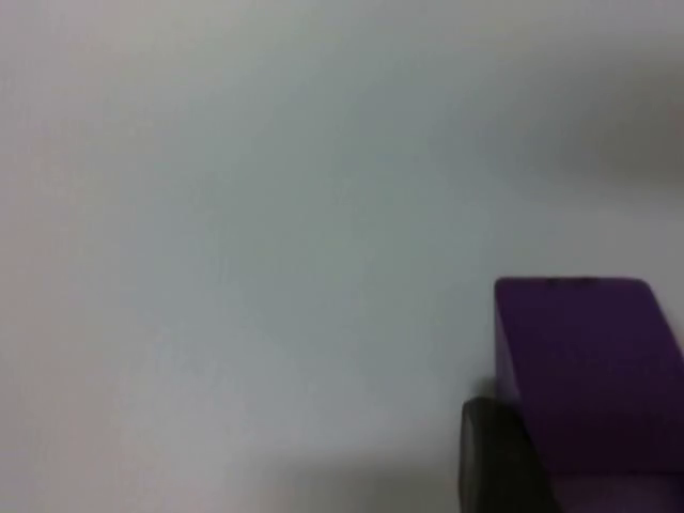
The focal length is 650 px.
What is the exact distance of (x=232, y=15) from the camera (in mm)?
140

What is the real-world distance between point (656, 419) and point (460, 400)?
0.038 meters

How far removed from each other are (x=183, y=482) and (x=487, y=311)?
2.86 inches

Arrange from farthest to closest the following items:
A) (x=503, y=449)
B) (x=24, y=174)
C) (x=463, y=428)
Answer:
(x=24, y=174)
(x=463, y=428)
(x=503, y=449)

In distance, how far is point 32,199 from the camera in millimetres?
141

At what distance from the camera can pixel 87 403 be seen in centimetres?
13.9

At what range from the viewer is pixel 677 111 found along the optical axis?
0.133 m

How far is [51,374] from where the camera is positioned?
139 mm

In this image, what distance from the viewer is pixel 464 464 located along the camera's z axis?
0.378 ft

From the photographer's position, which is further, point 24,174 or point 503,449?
point 24,174

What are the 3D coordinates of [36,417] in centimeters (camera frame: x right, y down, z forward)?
(-6.4, 3.0, 13.9)

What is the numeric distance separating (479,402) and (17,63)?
11.9 centimetres

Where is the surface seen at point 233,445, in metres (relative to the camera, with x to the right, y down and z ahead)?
(-0.022, 0.036, 0.137)

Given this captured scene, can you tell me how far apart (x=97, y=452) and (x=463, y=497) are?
76mm

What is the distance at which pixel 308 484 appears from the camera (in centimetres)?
13.6

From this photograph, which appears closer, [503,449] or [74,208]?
[503,449]

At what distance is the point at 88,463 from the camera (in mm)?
138

